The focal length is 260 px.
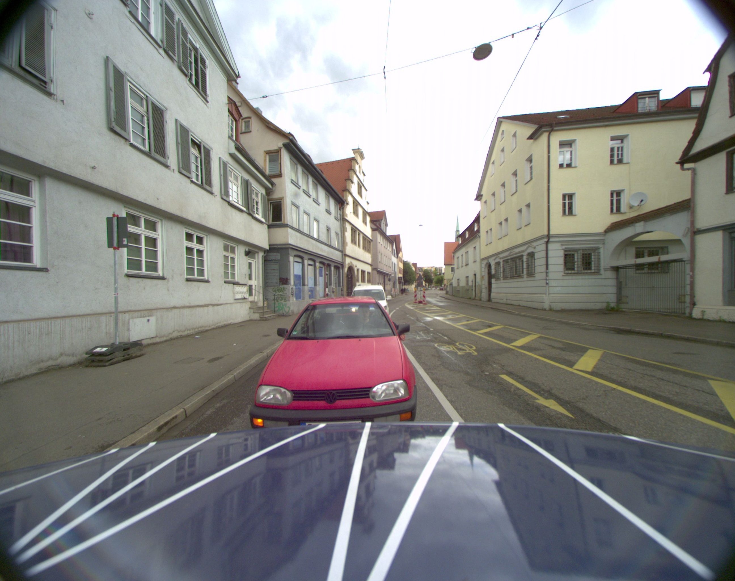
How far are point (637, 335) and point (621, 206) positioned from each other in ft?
34.7

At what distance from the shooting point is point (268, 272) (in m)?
14.5

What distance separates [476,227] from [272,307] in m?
26.2

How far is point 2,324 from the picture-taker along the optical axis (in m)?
4.07

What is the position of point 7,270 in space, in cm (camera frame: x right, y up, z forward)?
(-620, 40, 443)

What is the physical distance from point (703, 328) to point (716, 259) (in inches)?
119

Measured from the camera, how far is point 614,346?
711 centimetres

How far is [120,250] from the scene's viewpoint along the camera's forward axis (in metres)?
5.16

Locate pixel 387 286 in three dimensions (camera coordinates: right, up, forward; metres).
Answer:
(3.17, 1.20, 45.04)

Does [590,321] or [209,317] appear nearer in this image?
[209,317]

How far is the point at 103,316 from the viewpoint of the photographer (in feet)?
18.4

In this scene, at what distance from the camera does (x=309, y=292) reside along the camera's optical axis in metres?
17.1

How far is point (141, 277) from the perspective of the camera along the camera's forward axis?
263 inches

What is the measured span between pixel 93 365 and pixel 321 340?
14.7 feet

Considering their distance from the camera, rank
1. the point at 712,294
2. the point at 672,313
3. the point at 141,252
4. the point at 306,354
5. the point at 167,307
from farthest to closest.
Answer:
the point at 672,313
the point at 712,294
the point at 167,307
the point at 141,252
the point at 306,354

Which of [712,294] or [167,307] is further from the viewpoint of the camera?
[712,294]

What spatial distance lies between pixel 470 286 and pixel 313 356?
32315mm

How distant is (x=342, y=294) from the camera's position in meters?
23.6

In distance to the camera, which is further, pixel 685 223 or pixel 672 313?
pixel 672 313

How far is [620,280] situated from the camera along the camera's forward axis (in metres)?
14.8

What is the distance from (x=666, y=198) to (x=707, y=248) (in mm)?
6507

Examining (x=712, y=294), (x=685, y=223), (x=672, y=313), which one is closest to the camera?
(x=712, y=294)

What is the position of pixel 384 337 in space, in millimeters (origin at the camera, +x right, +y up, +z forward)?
(247, -705, 4136)
